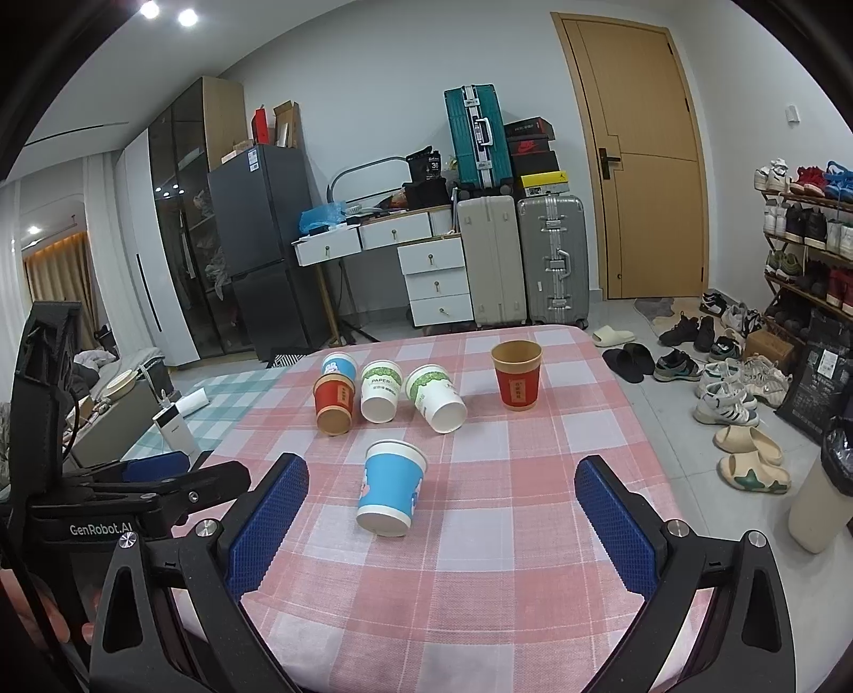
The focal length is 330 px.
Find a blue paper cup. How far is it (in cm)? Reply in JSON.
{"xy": [395, 467], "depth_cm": 32.1}
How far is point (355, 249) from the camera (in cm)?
170.9
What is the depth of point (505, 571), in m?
0.256
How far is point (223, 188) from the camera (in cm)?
157.1
